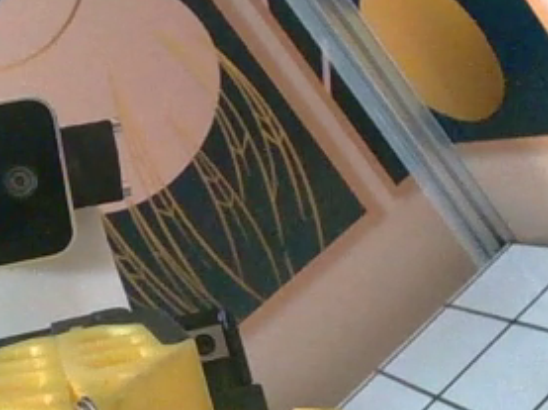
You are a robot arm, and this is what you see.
pixel (x=430, y=270) camera depth = 35.6 inches
range pixel (x=275, y=18) to pixel (x=244, y=149) = 5.7 inches
pixel (x=315, y=84) z-depth = 33.6 inches
front-most of pixel (x=258, y=393), pixel (x=244, y=149) = pixel (x=258, y=393)
lens-to-pixel (x=275, y=18) distance = 32.9 inches
